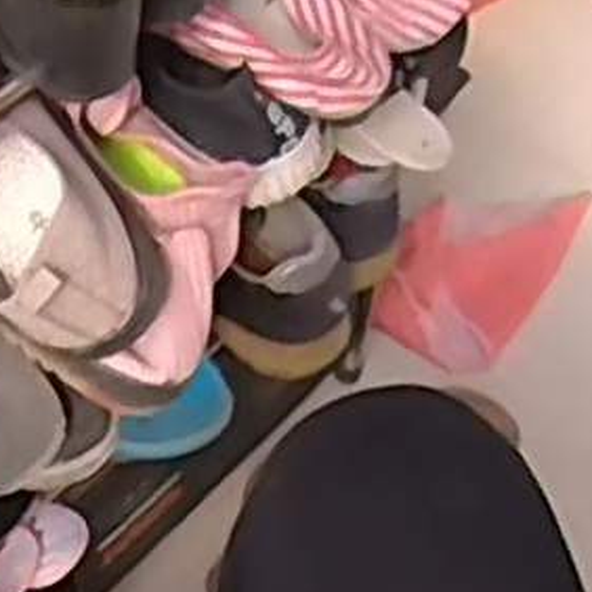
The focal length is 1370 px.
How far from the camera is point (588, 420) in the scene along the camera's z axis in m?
1.237

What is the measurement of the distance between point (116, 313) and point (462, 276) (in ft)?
2.359

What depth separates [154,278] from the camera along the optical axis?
64.5cm

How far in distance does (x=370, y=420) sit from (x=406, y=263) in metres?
0.721

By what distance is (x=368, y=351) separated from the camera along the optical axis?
124.1 centimetres

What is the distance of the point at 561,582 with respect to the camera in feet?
1.760

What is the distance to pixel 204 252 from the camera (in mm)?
697

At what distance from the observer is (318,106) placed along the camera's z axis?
74.6 centimetres

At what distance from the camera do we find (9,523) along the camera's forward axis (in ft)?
2.664

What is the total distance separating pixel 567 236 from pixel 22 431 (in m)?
0.765

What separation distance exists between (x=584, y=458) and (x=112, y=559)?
0.477 meters

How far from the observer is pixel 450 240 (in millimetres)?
1332

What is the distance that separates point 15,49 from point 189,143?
0.160m

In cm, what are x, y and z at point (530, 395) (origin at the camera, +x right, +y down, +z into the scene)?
(20.9, 9.0, 122.8)

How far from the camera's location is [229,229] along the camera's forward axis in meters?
0.725

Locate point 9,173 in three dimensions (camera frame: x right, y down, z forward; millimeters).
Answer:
(-140, -60, 674)

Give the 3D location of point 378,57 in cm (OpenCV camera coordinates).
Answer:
(4.5, -12.8, 75.6)
